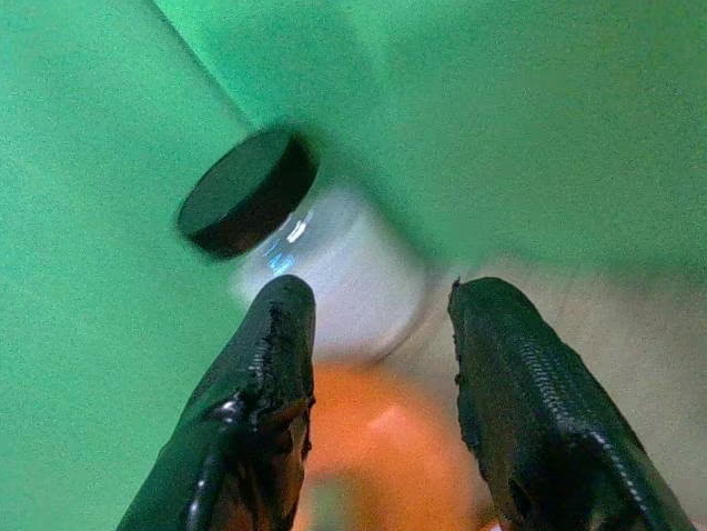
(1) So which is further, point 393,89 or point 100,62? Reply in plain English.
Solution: Point 100,62, it's more distant.
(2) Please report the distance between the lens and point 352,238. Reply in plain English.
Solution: It's 0.305 meters away.
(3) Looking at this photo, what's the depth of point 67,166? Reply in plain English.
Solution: Its depth is about 0.297 meters.
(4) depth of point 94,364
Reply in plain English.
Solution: Estimated at 0.328 meters.
